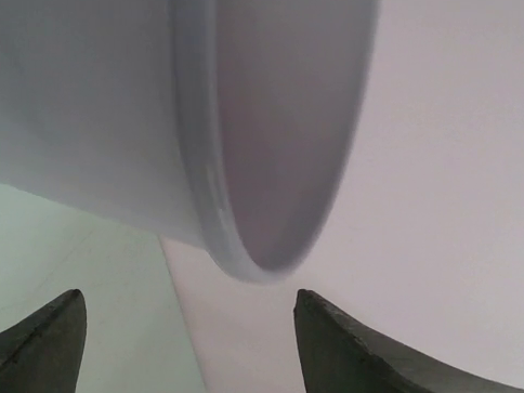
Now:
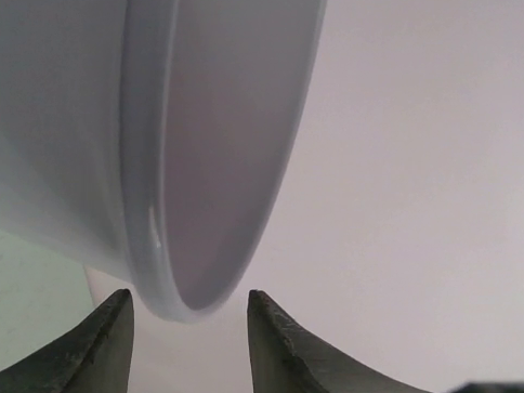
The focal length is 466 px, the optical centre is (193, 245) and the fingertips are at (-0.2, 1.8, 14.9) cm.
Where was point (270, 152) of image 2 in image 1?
[335, 128]
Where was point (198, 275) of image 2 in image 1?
[269, 242]
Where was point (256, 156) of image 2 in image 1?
[321, 134]
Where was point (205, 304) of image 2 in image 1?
[279, 265]
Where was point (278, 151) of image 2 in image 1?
[344, 127]
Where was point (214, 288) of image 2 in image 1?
[288, 251]
